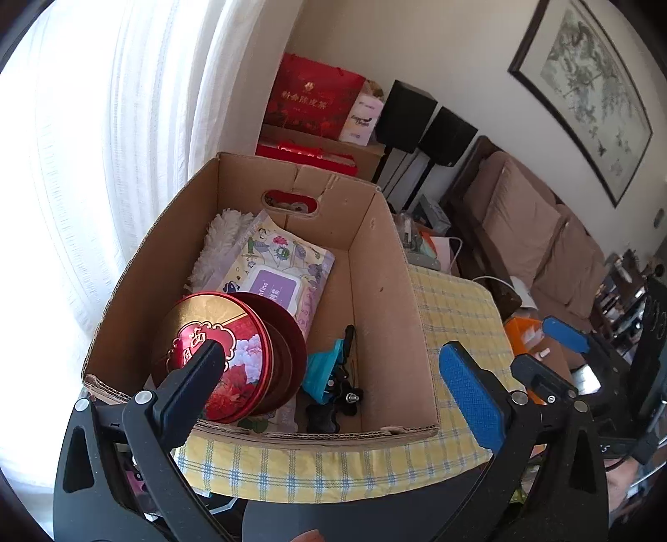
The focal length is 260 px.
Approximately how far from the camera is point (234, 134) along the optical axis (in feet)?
1.328

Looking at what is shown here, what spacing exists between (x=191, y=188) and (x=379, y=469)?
1.319ft

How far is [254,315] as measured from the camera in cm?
19.9

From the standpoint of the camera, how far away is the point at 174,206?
9.17 inches

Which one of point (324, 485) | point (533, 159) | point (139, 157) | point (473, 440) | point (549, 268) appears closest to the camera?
point (324, 485)

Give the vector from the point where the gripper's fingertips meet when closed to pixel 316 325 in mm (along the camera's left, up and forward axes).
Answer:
(20, -43, 216)

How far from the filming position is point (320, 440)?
12.6 centimetres

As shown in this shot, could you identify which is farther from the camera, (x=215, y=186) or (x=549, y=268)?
(x=549, y=268)

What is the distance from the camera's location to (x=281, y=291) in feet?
1.005

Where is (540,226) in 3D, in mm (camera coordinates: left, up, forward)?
(-1061, 213, 978)

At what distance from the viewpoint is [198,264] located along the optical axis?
0.954 feet

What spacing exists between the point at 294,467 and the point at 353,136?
80.1 cm

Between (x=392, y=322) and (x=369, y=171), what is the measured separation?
62.0 cm

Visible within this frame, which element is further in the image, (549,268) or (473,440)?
(549,268)

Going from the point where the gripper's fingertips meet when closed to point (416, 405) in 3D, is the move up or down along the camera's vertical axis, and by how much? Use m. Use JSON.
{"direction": "down", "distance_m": 0.077}

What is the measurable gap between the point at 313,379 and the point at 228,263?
0.568ft

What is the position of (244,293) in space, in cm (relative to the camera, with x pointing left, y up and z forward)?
(8.0, -2.3, 22.7)

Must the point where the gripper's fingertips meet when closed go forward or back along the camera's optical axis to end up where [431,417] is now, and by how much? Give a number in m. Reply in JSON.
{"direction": "forward", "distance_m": 0.028}

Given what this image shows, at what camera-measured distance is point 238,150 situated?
1.460 ft

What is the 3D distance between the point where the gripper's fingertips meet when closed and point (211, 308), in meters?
0.117

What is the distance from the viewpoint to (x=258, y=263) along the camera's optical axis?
0.327 m

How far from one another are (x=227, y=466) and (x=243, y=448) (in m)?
0.028

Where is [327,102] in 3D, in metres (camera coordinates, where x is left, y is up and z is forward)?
(0.009, 0.439, 0.582)

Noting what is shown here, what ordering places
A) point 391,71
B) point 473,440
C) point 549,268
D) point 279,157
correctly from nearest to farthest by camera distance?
point 473,440
point 279,157
point 391,71
point 549,268

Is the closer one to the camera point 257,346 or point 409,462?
point 257,346

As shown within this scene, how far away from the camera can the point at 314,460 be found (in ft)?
0.732

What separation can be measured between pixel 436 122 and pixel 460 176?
35.3 cm
